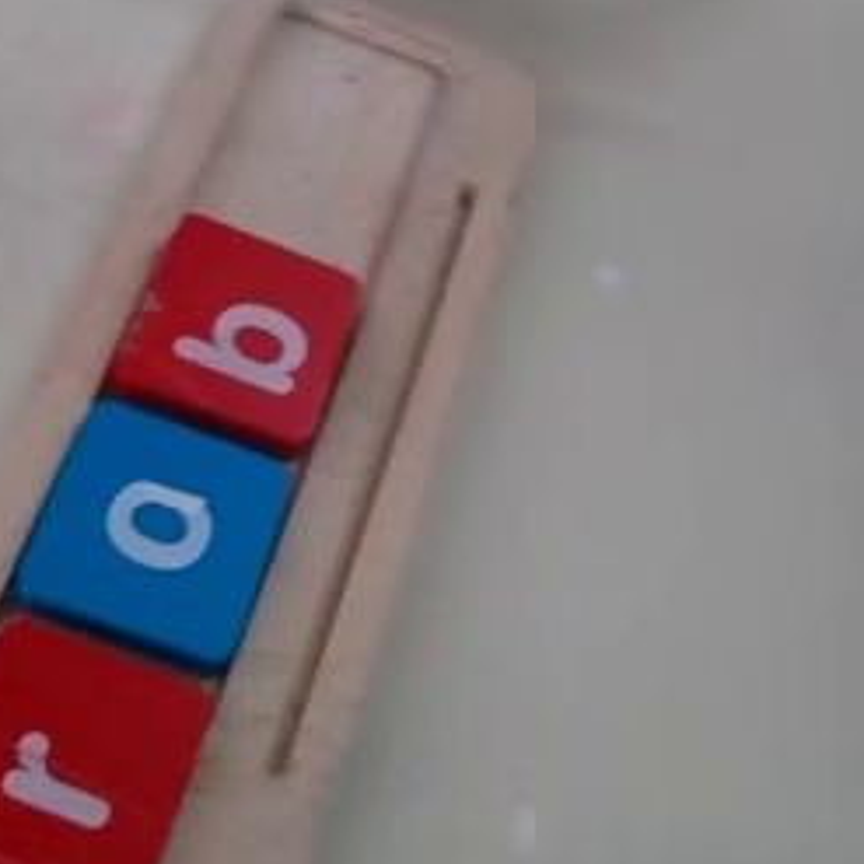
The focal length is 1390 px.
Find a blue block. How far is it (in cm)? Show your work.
Pixel: (159, 522)
Endpoints: (51, 496), (265, 573)
Size in the image = √((265 − 51)² + (573 − 496)²) = 227 px
Physical size ≈ 3.1 cm
Distance = focal length × physical size / size in the image = 1390 × 3.1 / 227 = 19.0 cm
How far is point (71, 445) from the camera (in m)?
0.20
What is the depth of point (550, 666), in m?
0.20
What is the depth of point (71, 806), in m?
0.17
